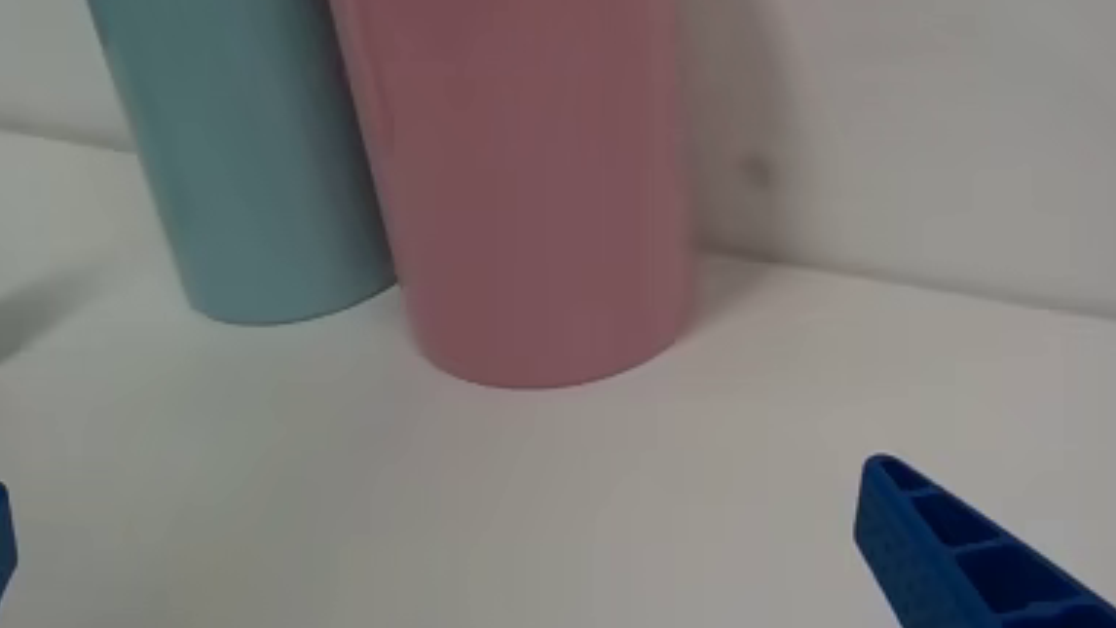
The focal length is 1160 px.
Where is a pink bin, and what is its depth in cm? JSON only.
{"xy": [512, 68], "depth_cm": 46.1}
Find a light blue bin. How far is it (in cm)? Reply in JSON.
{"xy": [214, 30], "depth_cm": 55.2}
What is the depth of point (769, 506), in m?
0.434
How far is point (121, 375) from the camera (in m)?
0.612
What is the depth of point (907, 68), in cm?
51.8
